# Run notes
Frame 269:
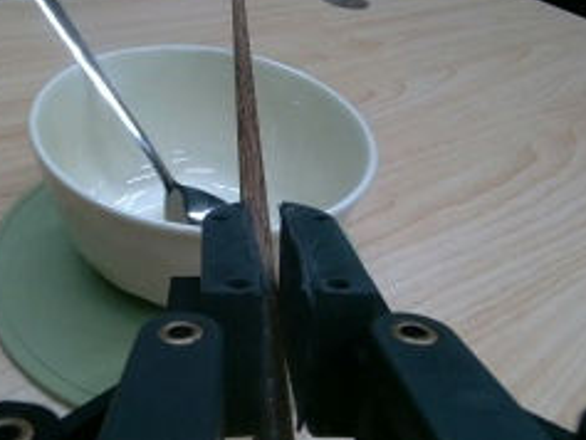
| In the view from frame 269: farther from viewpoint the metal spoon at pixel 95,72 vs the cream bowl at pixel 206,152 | cream bowl |
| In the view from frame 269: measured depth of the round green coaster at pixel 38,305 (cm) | 18.8 |
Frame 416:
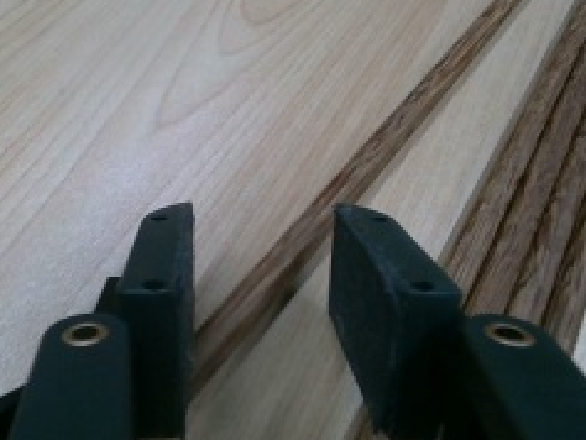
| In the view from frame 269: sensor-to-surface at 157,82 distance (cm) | 22.8 |
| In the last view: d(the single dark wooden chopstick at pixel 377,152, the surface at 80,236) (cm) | 7.5 |
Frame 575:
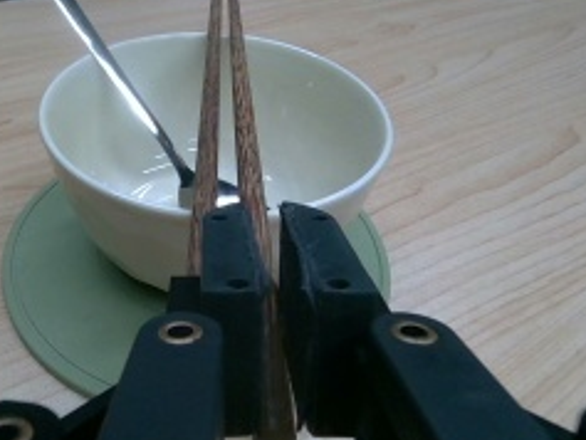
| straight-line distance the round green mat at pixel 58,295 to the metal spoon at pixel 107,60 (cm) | 9.2 |
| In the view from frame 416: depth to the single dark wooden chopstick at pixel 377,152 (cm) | 13.9 |
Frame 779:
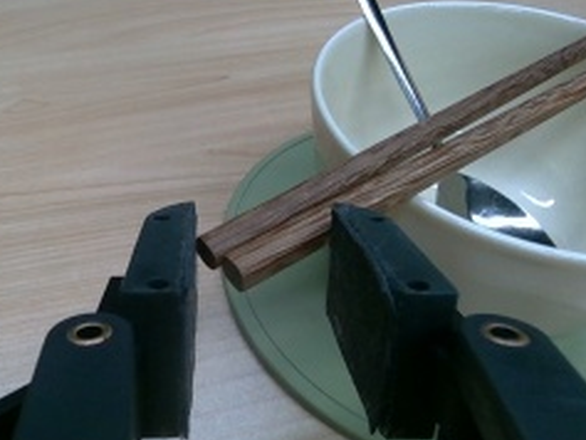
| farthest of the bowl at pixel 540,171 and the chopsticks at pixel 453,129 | bowl |
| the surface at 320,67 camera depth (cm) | 16.1 |
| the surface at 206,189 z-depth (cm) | 21.9 |
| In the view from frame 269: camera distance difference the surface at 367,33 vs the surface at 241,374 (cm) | 40.2 |
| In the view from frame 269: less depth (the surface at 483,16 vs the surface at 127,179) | surface at 127,179 |
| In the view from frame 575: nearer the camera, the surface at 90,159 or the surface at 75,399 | surface at 75,399 |
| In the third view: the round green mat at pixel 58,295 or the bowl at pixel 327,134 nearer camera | round green mat |
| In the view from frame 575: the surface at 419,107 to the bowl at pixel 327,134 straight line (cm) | 14.9 |
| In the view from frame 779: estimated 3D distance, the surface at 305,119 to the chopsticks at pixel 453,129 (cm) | 12.9 |
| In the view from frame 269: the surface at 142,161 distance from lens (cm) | 23.3 |
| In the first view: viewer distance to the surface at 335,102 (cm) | 21.8 |
